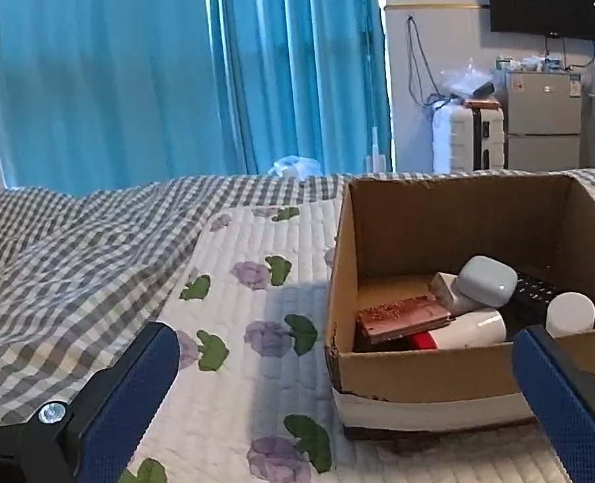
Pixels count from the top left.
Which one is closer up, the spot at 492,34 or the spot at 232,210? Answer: the spot at 232,210
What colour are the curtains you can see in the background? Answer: Bright blue
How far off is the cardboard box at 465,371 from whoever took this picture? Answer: 0.20 m
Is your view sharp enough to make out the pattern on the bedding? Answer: Yes, it's clear enough
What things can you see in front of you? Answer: I can see an open box holding several small items, a bed with checked and floral bedding, curtains, a suitcase, a small fridge and part of a wall-mounted screen.
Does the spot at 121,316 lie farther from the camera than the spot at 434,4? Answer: no
